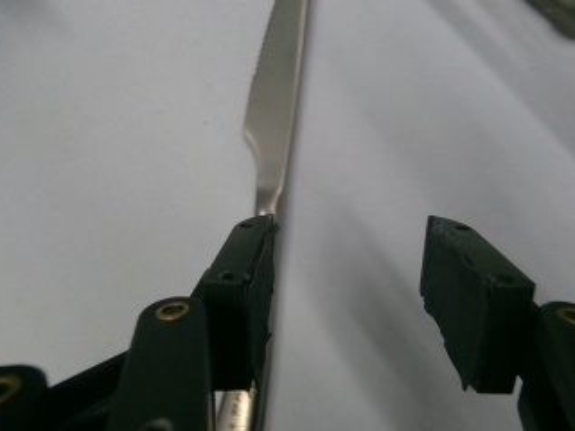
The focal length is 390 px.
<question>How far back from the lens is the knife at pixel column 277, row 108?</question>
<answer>Maybe 16.5 cm.</answer>
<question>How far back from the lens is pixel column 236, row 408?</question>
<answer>Maybe 13.5 cm.</answer>
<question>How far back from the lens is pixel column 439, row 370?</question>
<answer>Maybe 13.3 cm.</answer>
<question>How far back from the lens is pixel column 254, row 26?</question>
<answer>Maybe 17.9 cm.</answer>
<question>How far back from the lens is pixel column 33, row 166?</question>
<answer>Maybe 18.4 cm.</answer>
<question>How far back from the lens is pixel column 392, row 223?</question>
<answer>Maybe 14.7 cm.</answer>
